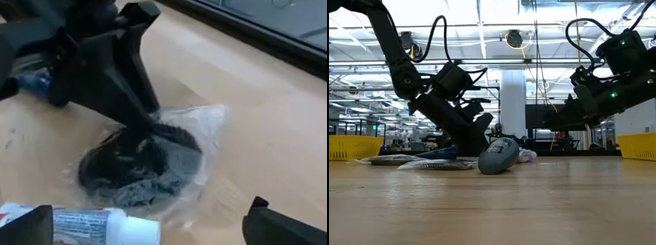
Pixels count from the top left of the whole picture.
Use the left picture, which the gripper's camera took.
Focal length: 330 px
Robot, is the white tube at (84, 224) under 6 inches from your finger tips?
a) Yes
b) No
a) Yes
